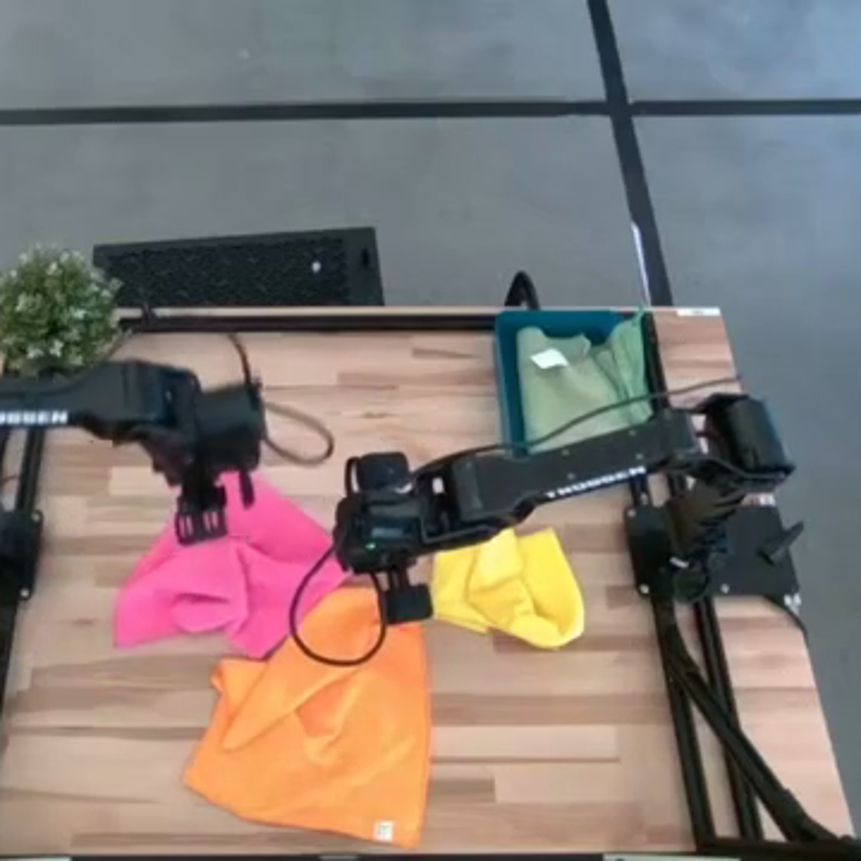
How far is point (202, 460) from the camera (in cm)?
81.8
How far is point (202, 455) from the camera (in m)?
0.819
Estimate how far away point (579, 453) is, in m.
0.690
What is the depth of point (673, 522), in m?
0.898
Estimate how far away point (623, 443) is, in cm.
67.5
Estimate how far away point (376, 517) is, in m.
0.738
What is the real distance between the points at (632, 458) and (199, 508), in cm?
44.8
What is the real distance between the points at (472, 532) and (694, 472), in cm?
20.2
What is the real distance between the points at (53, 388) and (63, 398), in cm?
1.3
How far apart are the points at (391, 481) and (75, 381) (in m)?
0.374
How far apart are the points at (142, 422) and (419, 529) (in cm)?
28.5
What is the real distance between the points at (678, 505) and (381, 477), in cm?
35.5
